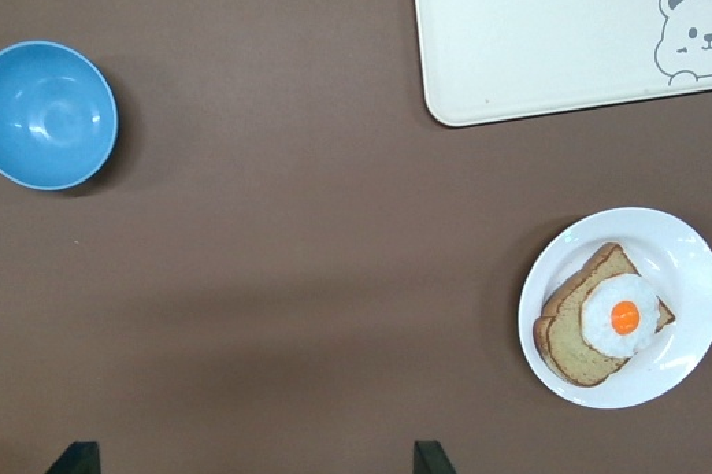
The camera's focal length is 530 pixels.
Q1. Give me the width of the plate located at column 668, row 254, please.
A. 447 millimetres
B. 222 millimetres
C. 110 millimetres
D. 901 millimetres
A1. B

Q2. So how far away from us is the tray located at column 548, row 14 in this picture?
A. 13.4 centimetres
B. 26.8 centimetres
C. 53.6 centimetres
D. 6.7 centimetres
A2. C

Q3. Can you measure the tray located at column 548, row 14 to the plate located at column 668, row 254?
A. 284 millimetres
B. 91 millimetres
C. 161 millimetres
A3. A

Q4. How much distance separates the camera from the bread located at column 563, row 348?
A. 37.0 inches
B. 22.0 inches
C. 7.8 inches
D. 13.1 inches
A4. B

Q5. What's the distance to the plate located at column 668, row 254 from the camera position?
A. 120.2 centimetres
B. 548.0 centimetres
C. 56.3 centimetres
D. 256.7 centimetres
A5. C

